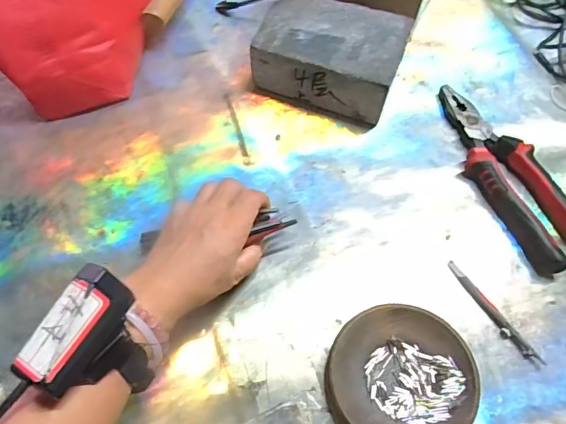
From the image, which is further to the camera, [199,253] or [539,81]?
[539,81]

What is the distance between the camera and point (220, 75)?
1.751 feet

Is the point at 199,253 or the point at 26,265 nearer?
the point at 199,253

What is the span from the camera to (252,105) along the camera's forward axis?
511 millimetres

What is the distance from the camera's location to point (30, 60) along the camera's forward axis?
0.454 metres

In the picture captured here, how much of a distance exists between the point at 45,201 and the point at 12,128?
0.119 meters

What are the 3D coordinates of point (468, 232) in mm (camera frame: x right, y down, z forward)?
(170, 19, 427)

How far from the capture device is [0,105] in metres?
0.525

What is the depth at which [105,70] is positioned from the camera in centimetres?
49.7

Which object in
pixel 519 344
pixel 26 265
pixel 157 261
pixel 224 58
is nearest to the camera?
pixel 157 261

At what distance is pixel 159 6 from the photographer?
522 mm

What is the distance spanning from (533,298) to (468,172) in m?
0.131

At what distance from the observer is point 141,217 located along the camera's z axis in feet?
1.487

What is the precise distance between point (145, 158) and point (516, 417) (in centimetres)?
40.9

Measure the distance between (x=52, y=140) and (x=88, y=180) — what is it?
0.083m

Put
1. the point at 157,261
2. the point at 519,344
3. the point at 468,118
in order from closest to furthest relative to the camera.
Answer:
1. the point at 157,261
2. the point at 519,344
3. the point at 468,118

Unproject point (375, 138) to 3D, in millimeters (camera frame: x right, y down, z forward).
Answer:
(96, -77, 486)

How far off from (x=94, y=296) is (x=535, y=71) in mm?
513

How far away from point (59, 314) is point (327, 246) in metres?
0.245

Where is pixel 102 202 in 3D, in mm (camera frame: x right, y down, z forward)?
(-180, -9, 454)

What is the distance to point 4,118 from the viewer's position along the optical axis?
1.696ft

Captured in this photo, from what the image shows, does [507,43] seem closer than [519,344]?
No

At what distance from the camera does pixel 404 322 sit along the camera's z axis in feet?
1.257
